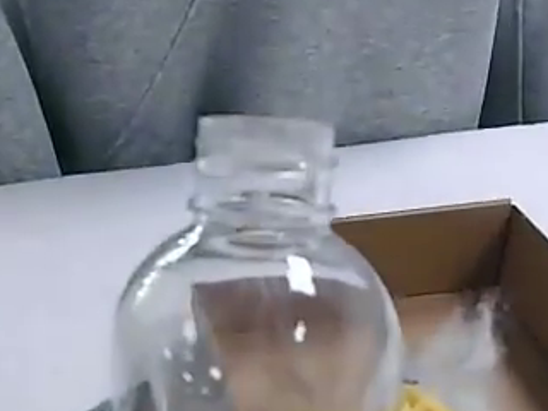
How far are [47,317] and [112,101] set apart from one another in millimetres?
185

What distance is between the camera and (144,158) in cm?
54.7

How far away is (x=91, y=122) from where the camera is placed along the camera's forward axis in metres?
0.53

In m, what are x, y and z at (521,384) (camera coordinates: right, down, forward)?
(0.112, 0.082, 0.354)

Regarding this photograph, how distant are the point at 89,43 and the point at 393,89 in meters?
0.21

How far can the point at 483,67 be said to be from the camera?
55.1cm

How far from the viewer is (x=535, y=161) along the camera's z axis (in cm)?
51.4

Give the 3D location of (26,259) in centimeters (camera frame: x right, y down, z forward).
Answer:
(-14.0, 3.0, 43.1)

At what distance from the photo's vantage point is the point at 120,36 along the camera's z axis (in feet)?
1.65

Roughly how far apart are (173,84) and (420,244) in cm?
21.9

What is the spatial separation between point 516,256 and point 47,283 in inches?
9.66

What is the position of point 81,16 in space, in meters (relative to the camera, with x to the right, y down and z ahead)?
(-0.121, -0.119, 0.490)

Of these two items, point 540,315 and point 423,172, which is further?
point 423,172

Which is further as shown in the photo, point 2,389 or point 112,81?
point 112,81

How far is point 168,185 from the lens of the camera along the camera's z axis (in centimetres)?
49.3

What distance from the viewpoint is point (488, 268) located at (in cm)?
40.5

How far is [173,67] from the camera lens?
1.702 ft

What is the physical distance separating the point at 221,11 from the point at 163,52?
0.05 m

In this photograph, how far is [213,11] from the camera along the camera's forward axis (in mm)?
501

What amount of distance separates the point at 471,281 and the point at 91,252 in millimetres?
209
